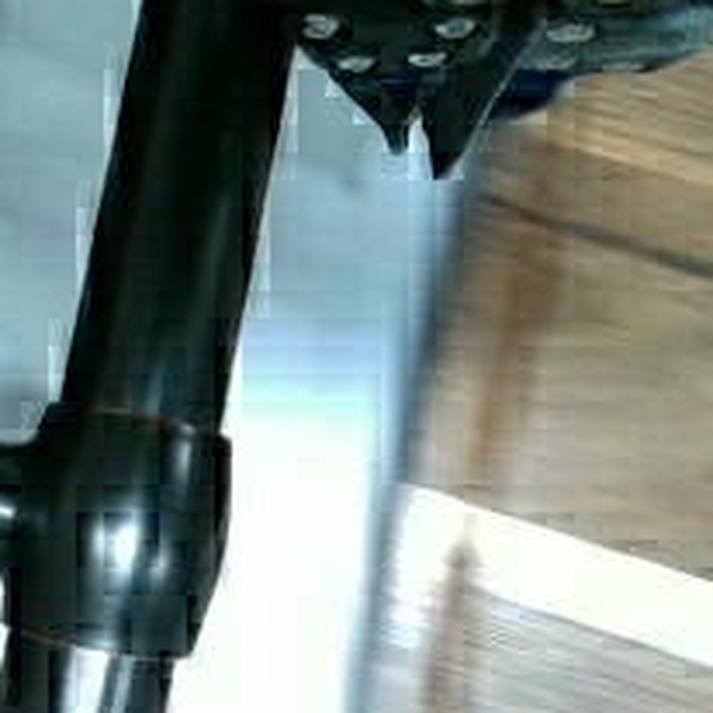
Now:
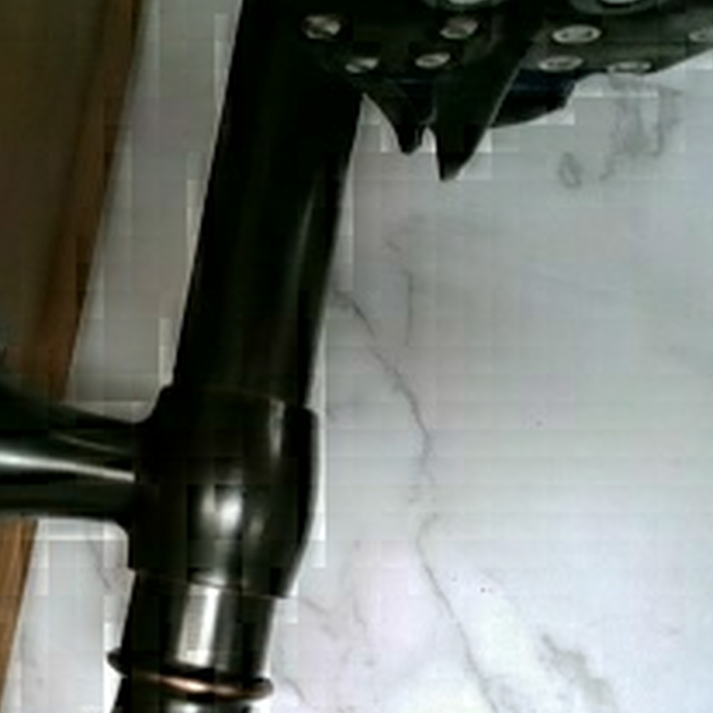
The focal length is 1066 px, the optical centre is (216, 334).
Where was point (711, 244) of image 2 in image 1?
[325, 184]
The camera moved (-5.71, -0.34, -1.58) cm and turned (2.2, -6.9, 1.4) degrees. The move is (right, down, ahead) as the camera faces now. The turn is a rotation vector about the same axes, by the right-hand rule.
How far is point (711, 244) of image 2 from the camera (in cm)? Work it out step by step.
Same point in image 1: (325, 184)
Lens distortion: small
Corrected for the turn = (325, 184) rotated by (-2.2, 6.9, -1.4) degrees = (453, 219)
Shift in x = 453 − 711 = -258 px
Pixels from centre = 453 − 216 = 237 px
Depth = (focal length × move right − pixels from centre × move ahead) ÷ shift = (1066 × (-5.71) − 237 × (-1.58)) ÷ (-258) = (-6086.86 − (-374.46)) ÷ (-258) = -5712.4 ÷ (-258) = 22.1 cm
